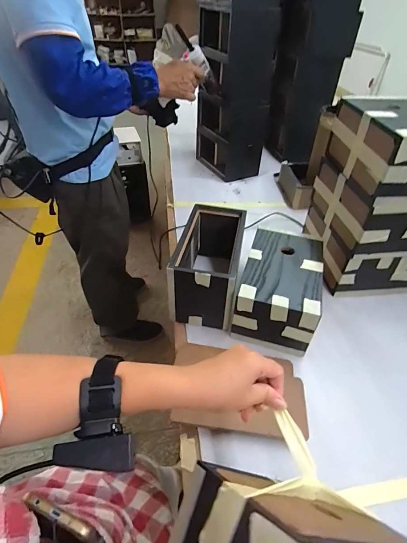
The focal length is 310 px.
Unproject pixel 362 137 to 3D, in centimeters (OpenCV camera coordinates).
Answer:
(27.0, -22.8, 52.0)

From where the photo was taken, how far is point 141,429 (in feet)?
3.675

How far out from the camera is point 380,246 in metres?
0.558

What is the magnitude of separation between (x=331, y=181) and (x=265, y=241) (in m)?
0.186

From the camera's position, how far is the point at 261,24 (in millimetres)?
731

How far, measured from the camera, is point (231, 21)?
28.90 inches

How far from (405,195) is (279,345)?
1.041ft

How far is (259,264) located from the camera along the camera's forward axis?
21.63 inches

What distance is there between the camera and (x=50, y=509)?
294 mm

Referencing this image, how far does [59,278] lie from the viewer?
1661 millimetres

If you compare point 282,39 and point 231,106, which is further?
point 282,39

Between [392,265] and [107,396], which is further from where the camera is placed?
[392,265]

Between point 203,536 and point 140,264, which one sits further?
point 140,264

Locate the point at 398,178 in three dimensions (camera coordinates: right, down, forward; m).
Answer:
(0.296, -0.140, 0.465)

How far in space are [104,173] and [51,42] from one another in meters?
0.324

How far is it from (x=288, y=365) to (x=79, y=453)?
0.340 meters

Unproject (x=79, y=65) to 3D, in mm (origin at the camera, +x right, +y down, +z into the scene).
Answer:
(-253, -420, 630)

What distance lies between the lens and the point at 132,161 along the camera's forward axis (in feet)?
5.919

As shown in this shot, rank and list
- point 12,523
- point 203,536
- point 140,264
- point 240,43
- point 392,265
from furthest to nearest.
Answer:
1. point 140,264
2. point 240,43
3. point 392,265
4. point 203,536
5. point 12,523

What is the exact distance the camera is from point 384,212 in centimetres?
50.4

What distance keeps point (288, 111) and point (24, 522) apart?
122.0 cm

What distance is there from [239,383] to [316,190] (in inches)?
20.10

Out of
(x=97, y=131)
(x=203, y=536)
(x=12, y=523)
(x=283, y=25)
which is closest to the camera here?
(x=12, y=523)
